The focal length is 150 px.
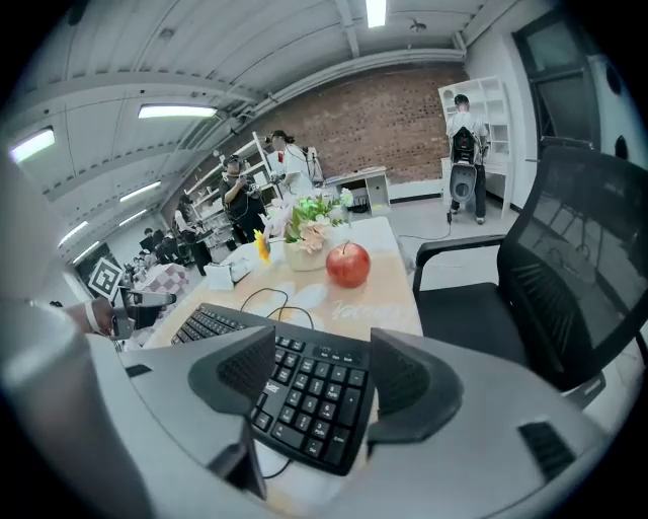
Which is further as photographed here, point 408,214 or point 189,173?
point 189,173

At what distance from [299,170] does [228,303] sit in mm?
1657

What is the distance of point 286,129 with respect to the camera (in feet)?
8.400

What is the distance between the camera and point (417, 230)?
70.55 inches

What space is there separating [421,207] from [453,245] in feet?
8.013

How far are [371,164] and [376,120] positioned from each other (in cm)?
82.7

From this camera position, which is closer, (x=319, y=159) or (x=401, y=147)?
(x=401, y=147)

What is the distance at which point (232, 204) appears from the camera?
1.734m

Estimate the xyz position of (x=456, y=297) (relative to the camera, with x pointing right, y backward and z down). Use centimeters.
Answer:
(47.9, -43.0, 15.6)

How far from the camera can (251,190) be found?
1.747m

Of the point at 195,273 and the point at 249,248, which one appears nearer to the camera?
the point at 249,248

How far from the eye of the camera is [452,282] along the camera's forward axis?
103.1cm

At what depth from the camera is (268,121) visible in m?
2.508

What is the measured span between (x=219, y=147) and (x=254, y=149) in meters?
1.477

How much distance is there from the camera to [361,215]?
277.2 centimetres

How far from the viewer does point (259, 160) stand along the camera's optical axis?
2.966 m

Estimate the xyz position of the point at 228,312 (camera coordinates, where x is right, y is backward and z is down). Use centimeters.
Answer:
(-19.4, -27.9, 12.3)

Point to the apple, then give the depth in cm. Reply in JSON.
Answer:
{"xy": [348, 264], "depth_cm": 24.6}
